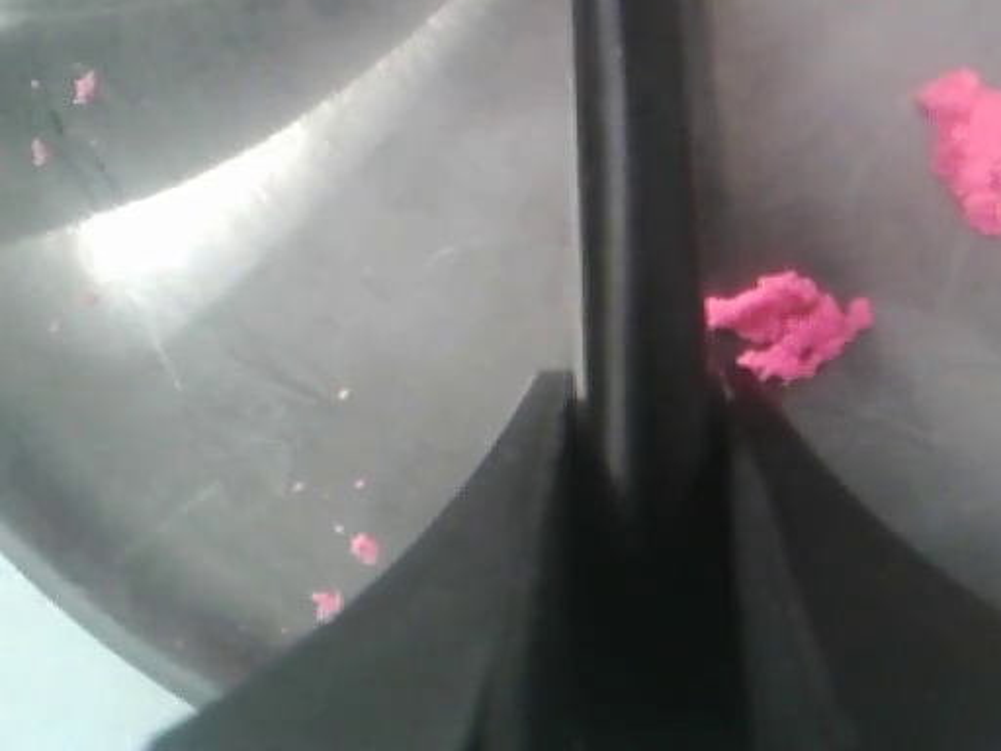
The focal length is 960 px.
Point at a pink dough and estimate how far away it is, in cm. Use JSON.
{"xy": [796, 329], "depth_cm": 12.6}
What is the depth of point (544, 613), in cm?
8.7
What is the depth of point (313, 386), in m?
0.136
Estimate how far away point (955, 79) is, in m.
0.125
